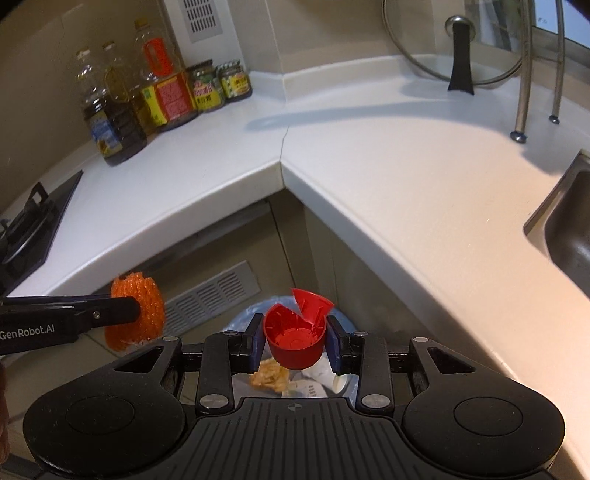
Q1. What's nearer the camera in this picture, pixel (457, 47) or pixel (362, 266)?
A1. pixel (362, 266)

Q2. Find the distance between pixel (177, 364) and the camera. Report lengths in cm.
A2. approx. 8.0 centimeters

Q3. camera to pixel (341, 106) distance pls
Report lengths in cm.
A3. approx. 41.5 centimeters

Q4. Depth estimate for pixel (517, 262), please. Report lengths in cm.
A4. approx. 15.9 centimeters

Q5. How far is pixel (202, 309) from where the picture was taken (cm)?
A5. approx. 42.4 centimeters

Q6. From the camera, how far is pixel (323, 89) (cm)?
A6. approx. 47.8 centimeters

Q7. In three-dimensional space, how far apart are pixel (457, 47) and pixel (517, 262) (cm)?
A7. approx. 48.3 centimeters

